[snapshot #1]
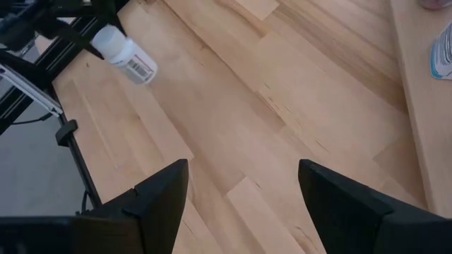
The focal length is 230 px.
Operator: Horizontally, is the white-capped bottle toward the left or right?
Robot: left
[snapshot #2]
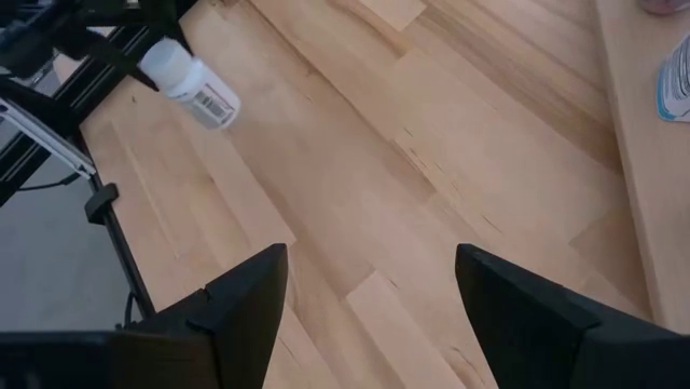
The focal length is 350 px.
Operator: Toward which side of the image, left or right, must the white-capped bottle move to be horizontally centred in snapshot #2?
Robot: right
